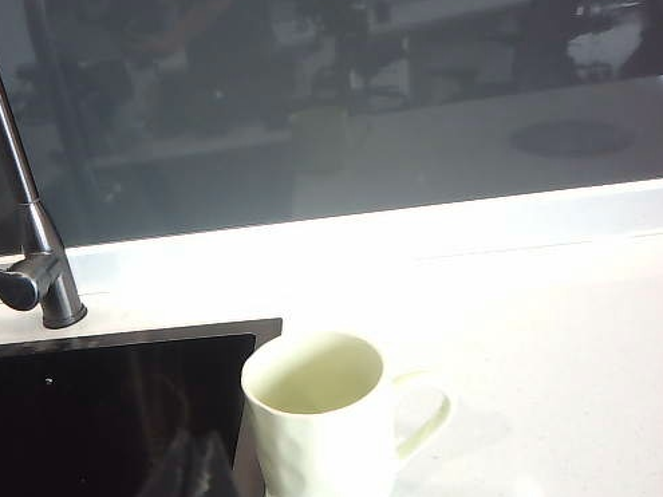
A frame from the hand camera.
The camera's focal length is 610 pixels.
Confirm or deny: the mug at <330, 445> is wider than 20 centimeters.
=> Nope
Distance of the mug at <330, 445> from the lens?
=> Roughly 341 millimeters
